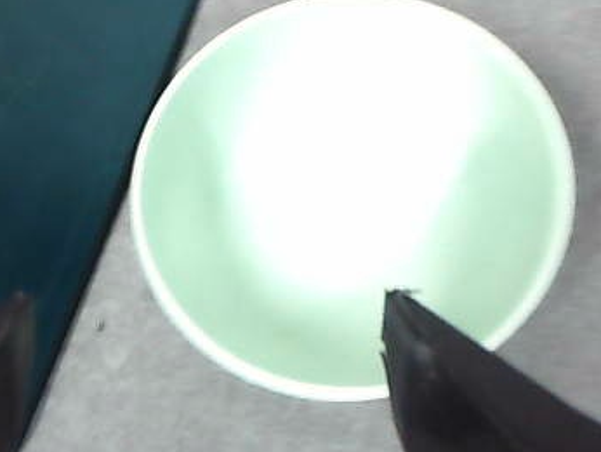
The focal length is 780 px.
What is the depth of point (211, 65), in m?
0.298
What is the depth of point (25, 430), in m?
0.291
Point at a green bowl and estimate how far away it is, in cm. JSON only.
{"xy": [356, 145], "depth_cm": 31.5}
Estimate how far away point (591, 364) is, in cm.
26.2
